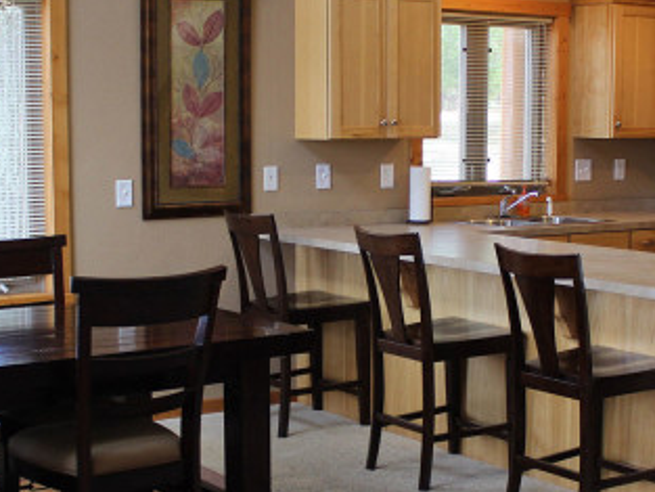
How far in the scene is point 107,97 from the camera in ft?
20.1

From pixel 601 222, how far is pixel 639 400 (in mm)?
2486

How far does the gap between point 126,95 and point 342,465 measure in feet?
6.41

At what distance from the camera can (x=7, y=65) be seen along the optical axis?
593 centimetres

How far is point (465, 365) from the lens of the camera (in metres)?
5.63

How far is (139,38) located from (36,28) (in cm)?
46

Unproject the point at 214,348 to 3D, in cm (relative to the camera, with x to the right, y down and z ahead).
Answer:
(-34, 31, 408)

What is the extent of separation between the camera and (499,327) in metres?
5.49

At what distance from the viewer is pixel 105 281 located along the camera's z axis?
370cm

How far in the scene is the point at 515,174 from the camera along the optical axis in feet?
25.2

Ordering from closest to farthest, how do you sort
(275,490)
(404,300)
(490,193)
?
(275,490)
(404,300)
(490,193)

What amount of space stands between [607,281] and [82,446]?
6.39 ft

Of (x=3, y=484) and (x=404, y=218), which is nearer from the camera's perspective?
(x=3, y=484)

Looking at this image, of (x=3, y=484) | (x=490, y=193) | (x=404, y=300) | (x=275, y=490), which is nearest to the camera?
(x=3, y=484)

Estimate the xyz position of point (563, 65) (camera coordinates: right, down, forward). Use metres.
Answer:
(1.34, -1.02, 7.65)

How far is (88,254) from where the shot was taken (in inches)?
242

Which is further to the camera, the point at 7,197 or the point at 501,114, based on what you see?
the point at 501,114

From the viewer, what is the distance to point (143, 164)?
20.5 ft

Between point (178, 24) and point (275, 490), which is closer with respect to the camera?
point (275, 490)

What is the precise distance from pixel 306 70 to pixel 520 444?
250 centimetres

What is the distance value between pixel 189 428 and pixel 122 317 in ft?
1.52

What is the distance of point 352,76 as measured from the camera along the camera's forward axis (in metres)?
6.47

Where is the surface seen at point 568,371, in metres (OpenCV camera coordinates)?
(0.82, 0.43, 4.58)
